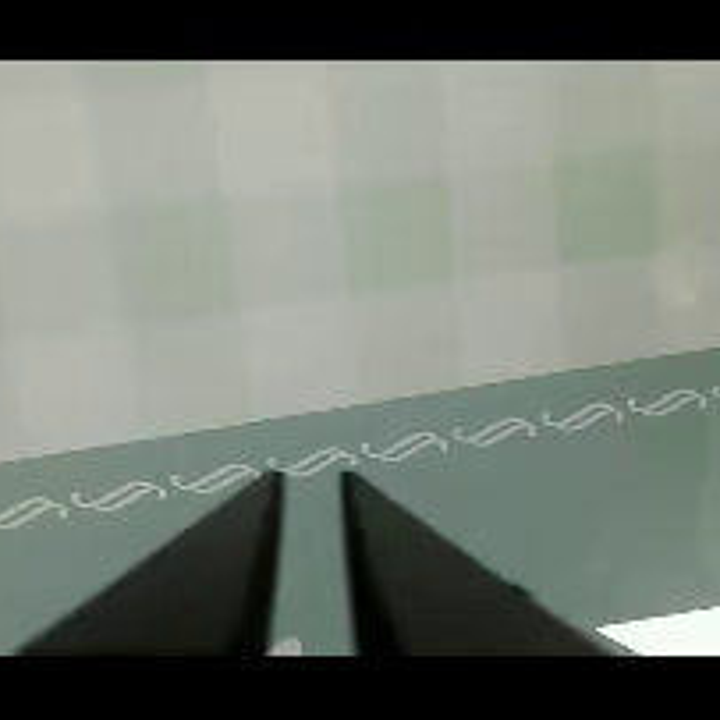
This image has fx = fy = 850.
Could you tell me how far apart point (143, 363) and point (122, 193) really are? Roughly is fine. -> The distance from point (143, 363) to point (122, 193) is 0.06 meters.
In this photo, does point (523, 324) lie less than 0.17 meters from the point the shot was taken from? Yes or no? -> no
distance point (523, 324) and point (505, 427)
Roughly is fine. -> The distance of point (523, 324) from point (505, 427) is about 0.04 meters.
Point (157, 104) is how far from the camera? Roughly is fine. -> Point (157, 104) appears at a camera distance of 0.27 meters.
